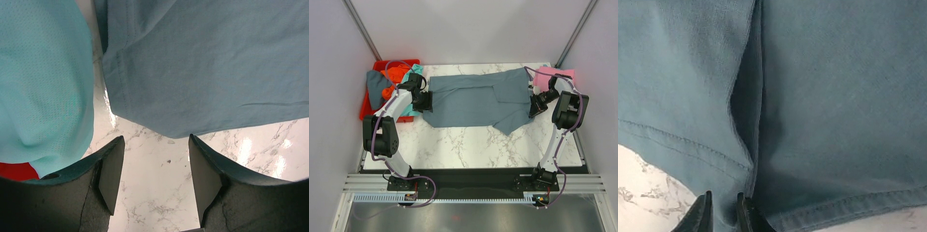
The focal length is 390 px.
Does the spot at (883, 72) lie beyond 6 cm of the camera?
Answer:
yes
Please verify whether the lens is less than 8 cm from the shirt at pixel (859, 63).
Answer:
no
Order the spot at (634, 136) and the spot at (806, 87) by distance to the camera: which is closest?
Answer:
the spot at (806, 87)
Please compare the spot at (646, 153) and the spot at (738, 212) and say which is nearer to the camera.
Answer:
the spot at (738, 212)
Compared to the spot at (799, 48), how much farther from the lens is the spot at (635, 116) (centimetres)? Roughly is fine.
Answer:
roughly 5 cm
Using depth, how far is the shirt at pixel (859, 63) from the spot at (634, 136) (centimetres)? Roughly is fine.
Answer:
roughly 12 cm
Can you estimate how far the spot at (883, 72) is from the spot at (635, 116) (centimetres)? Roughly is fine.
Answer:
roughly 11 cm
